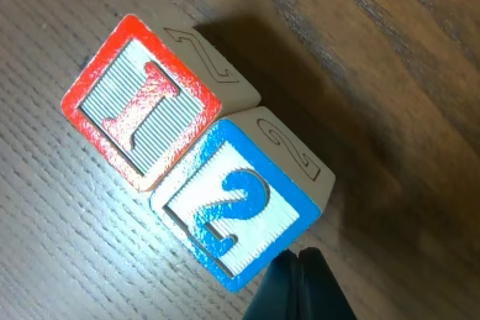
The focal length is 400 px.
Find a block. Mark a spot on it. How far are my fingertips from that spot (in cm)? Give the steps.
Where the fingertips would meet: pixel (291, 280), depth ≈ 9.5 cm
Block: pixel (240, 197), depth ≈ 8.4 cm
Forward = object depth − fingertip depth = 8.4 − 9.5 = -1.1 cm
Right of the fingertips ≈ -1.1 cm
Down from the fingertips ≈ -2.1 cm
Distance = √(forward² + right² + down²) = √((-1.1)² + (-1.1)² + (-2.1)²) = 2.6 cm
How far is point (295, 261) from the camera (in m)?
0.087
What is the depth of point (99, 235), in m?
0.130
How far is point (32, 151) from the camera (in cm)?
13.0
